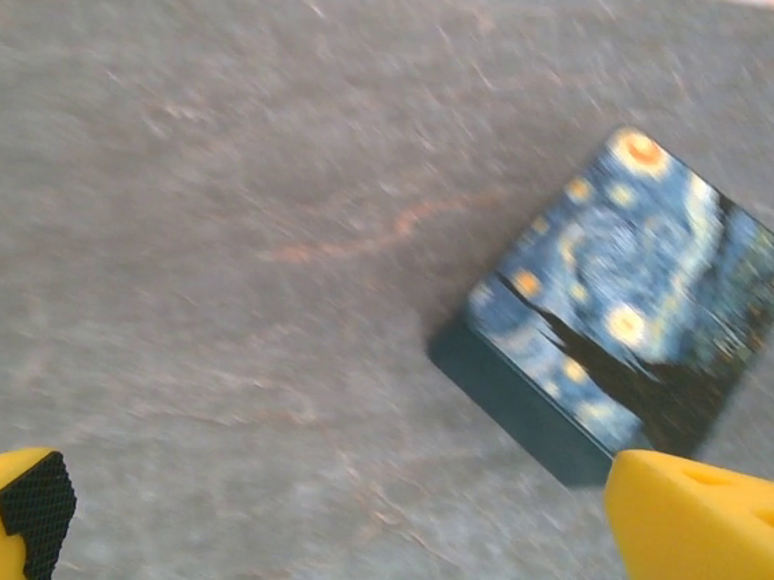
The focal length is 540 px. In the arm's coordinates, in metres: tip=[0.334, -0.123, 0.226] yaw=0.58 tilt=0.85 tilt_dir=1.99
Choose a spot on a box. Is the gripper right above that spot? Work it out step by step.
Box: at (609, 336)
Going straight down, the gripper lands at: (274, 489)
Gap right in the image ≈ 0.160 m
Gap up in the image ≈ 0.069 m
Image right, in the arm's axes = (cos(yaw), sin(yaw)) = (cos(0.58), sin(0.58)) = (0.836, 0.548)
Image up, in the arm's axes = (-sin(yaw), cos(yaw)) = (-0.548, 0.836)
Move = gap right × image right + gap up × image up = 0.160 × (0.836, 0.548) + 0.069 × (-0.548, 0.836) = (0.096, 0.145) m
Goal = tip + move = (0.334, -0.123) + (0.096, 0.145) = (0.430, 0.022) m
Length of the move = √(0.096² + 0.145²) = 0.174 m
Lined up (within 0.02 m)? 0.174 ≥ 0.02, so no
